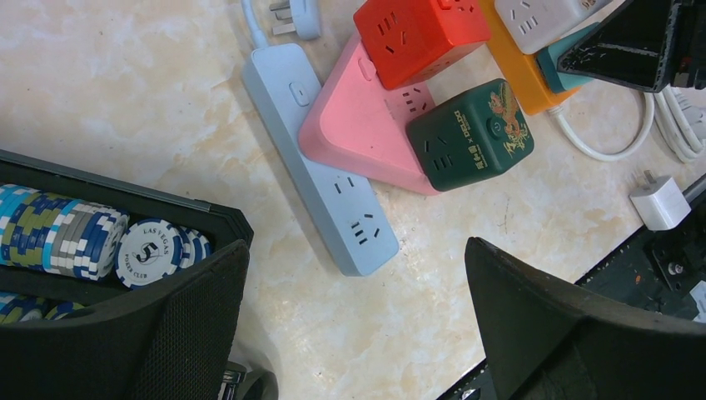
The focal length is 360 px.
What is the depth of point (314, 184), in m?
0.244
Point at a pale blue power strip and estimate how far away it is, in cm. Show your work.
Position in the image: (283, 87)
Edge pixels: (264, 47), (376, 269)
Span in pixels = √((376 − 264)² + (269 − 47)²) = 249 px
Physical span ≈ 17.2 cm
Depth = focal length × physical span ÷ span in pixels = 360 × 17.2 ÷ 249 = 24.9 cm
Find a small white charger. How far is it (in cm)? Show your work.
Position in the image: (658, 199)
Edge pixels: (647, 181), (674, 227)
Span in pixels = √((674 − 647)² + (227 − 181)²) = 53 px
Physical span ≈ 5.2 cm
Depth = focal length × physical span ÷ span in pixels = 360 × 5.2 ÷ 53 = 35.3 cm
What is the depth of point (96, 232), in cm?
17.8
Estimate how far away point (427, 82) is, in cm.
32.0
